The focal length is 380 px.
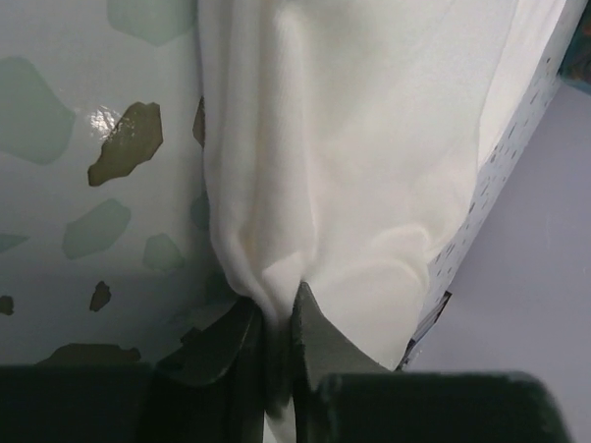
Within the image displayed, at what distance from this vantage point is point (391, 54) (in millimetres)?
121

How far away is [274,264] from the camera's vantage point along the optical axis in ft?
0.354

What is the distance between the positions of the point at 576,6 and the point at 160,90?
46.3cm

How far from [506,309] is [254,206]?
2.421 feet

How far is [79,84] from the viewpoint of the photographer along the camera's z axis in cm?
6.7

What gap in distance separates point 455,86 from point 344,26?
0.086 m

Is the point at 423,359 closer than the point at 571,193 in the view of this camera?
No

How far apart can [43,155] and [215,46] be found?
4.0 cm

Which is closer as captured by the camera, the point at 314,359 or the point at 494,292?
the point at 314,359

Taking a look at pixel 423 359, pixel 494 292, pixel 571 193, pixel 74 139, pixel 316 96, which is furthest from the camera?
pixel 423 359

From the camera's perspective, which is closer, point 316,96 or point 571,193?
point 316,96

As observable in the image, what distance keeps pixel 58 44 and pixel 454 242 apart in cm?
49.2

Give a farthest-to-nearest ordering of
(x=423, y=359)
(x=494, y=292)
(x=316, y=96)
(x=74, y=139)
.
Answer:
1. (x=423, y=359)
2. (x=494, y=292)
3. (x=316, y=96)
4. (x=74, y=139)

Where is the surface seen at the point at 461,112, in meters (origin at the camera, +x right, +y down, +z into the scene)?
(0.079, -0.052, 0.181)

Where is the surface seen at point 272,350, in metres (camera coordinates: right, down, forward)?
(-0.007, 0.038, 0.114)

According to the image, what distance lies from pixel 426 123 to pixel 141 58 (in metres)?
0.122

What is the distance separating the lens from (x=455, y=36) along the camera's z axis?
14.7 centimetres

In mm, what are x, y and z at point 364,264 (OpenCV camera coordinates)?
(32, 20, 176)

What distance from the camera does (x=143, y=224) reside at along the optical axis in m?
0.092

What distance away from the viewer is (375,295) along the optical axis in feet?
0.640

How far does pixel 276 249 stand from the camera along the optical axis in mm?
106

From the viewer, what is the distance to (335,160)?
12.7cm

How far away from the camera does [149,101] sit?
0.078 meters
